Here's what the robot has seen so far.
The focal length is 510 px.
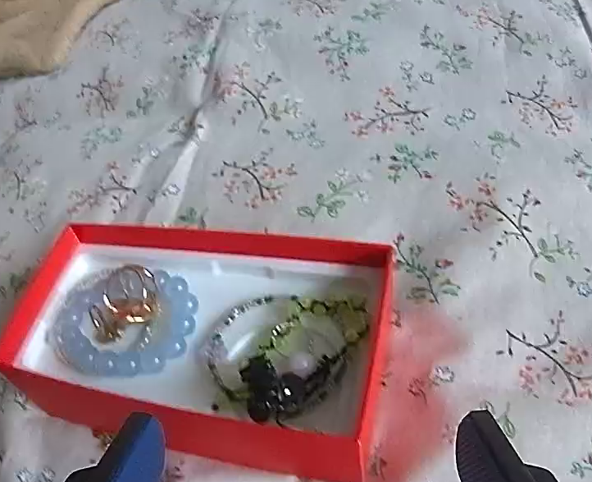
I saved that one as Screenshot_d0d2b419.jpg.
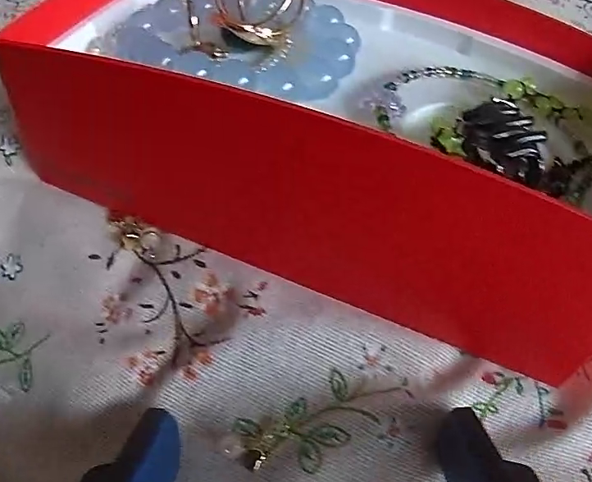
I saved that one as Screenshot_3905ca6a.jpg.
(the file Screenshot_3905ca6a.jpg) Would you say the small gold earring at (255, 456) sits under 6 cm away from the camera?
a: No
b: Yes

a: No

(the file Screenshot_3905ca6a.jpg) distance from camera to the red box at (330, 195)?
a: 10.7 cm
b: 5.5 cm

a: 10.7 cm

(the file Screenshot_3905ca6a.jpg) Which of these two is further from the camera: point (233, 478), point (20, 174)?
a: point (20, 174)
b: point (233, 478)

a: point (20, 174)

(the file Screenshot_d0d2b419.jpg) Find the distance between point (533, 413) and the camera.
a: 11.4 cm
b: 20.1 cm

b: 20.1 cm

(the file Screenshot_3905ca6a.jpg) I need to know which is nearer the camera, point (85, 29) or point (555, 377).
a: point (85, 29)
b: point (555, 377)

b: point (555, 377)

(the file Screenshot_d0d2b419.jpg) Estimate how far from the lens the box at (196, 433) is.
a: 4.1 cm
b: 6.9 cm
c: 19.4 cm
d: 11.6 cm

c: 19.4 cm

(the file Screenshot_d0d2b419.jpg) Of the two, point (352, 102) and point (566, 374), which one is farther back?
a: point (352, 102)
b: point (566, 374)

a: point (352, 102)

